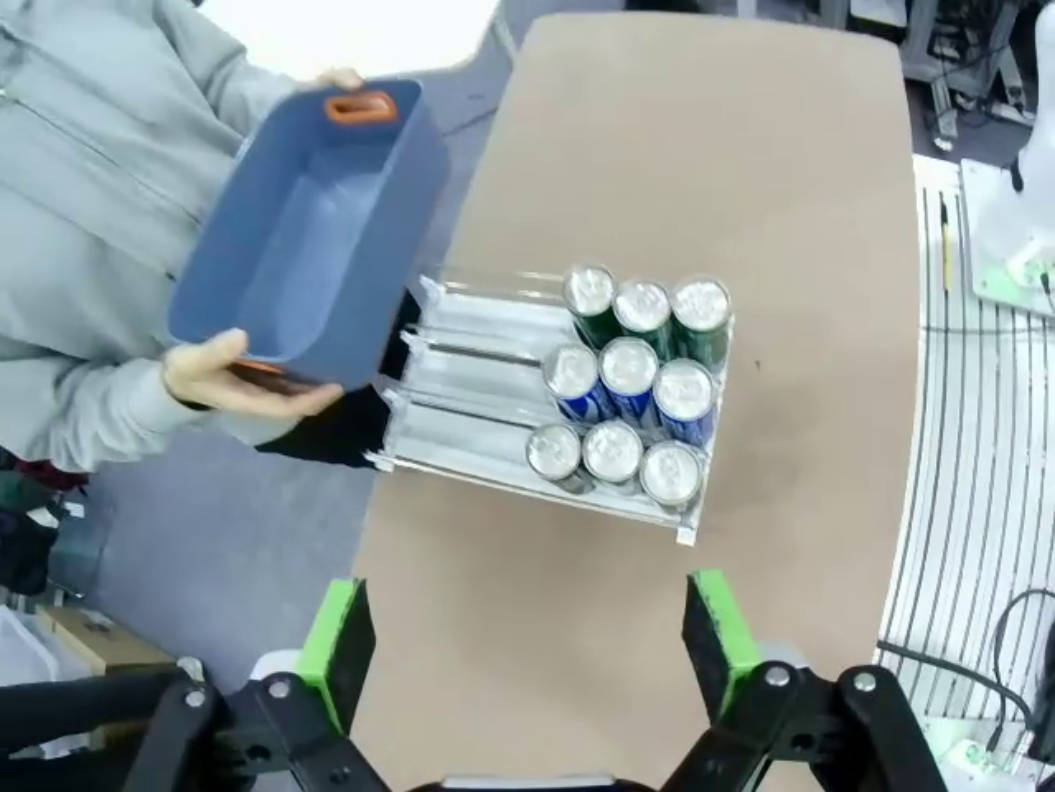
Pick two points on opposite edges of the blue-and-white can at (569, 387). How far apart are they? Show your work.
Real span ~ 4.4 cm
Edge pixels: (552, 393), (599, 377)
Span in the image = sqrt((599 - 552)**2 + (393 - 377)**2) = 50 px
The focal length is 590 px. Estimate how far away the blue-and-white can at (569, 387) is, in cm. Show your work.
Distance from the camera = focal length * real span / span in the image = 590 * 4.4 / 50 = 51.9 cm
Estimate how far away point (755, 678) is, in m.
0.095
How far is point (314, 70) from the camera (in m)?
1.001
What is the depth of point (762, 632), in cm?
54.2
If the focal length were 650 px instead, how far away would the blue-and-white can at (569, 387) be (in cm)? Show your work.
Distance from the camera = focal length * real span / span in the image = 650 * 4.4 / 50 = 57.2 cm
